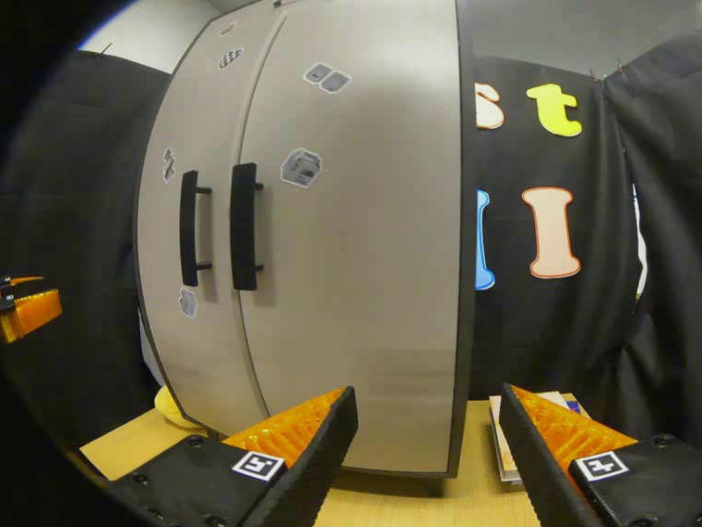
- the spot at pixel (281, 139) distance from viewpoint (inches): 12.3
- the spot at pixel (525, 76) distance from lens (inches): 28.6
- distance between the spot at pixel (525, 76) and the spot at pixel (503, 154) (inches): 16.8
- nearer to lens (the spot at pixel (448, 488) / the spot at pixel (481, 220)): spot at pixel (448, 488)
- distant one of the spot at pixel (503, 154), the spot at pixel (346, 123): spot at pixel (503, 154)
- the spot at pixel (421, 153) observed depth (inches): 10.5
